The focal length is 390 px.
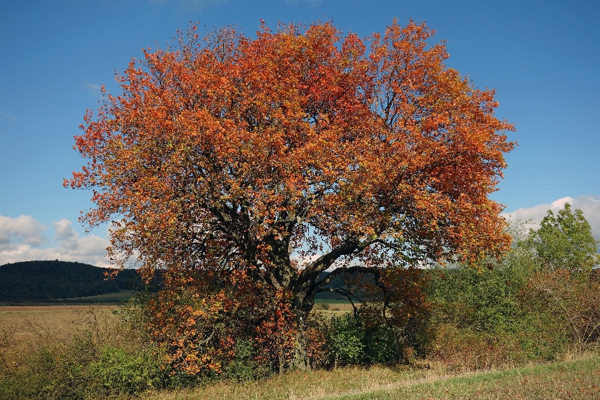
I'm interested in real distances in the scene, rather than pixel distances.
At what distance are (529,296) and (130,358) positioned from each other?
25.8m

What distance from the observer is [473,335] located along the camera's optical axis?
2578cm

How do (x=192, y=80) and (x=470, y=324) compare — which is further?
(x=470, y=324)

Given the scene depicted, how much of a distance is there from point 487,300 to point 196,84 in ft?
82.4

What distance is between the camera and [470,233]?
57.8 ft

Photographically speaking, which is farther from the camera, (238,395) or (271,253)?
(271,253)

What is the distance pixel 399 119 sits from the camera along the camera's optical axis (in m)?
21.0

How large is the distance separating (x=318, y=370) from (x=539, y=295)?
16.6m

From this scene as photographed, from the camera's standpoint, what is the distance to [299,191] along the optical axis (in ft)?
57.2

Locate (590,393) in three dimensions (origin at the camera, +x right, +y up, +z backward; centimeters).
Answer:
(919, -613, -1230)

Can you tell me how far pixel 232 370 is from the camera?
774 inches

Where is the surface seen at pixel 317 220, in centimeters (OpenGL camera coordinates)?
(93, -113, -2098)

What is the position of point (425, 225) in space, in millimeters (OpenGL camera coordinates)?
(5866, -1214, -18188)

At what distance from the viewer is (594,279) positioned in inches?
1148

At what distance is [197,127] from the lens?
17.9m

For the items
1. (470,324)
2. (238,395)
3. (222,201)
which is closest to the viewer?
(238,395)

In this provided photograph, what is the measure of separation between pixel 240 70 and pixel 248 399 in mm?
15675

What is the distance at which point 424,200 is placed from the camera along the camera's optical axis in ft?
56.0

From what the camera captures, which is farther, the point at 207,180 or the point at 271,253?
the point at 271,253

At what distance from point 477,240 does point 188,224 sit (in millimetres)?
13848

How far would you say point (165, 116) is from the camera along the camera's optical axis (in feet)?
62.3

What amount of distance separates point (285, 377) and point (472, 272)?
18210 mm

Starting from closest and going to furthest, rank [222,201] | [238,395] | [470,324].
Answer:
[238,395], [222,201], [470,324]
